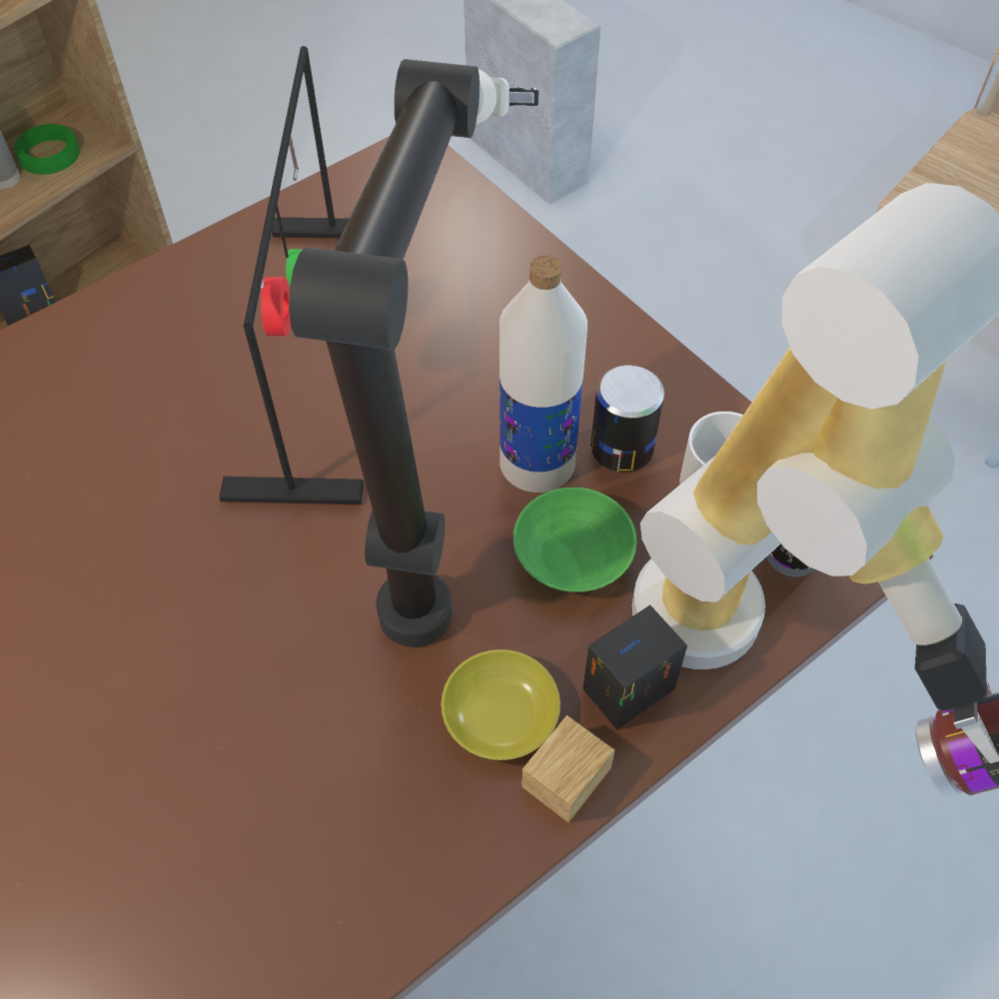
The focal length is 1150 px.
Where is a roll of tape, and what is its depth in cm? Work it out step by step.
Pixel: (276, 306)
Edge pixels: (274, 277), (276, 334)
Apparent size = √((276 - 274)² + (334 - 277)²) = 57 px
True size ≈ 5.7 cm
Distance from the camera = focal length · true size / apparent size = 1150 · 5.7 / 57 = 115.0 cm
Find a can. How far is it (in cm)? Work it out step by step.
Pixel: (626, 418)
Edge pixels: (620, 472), (633, 366)
Apparent size = √((633 - 620)² + (472 - 366)²) = 107 px
True size ≈ 12.4 cm
Distance from the camera = focal length · true size / apparent size = 1150 · 12.4 / 107 = 133.3 cm
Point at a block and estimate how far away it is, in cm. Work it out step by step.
Pixel: (567, 768)
Edge pixels: (541, 800), (593, 734)
Apparent size = √((593 - 541)² + (800 - 734)²) = 84 px
True size ≈ 7.9 cm
Distance from the camera = focal length · true size / apparent size = 1150 · 7.9 / 84 = 108.2 cm
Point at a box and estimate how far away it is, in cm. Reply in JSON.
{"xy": [633, 666], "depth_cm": 108.2}
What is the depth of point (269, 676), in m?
1.185
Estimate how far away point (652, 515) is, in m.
1.053
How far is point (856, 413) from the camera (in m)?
0.793
